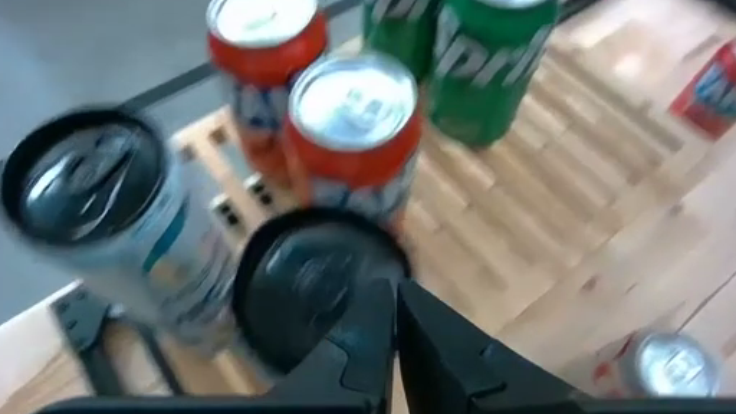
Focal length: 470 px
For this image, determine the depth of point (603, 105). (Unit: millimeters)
Roughly 368 millimeters.
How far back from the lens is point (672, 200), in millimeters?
Maybe 525 millimeters.
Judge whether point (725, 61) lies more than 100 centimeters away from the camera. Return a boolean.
False
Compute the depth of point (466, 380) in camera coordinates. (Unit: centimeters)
6.2 centimeters, roughly.
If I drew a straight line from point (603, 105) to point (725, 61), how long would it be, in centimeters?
Approximately 22.0 centimeters.
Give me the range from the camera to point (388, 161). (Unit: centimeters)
Close to 20.4 centimeters.
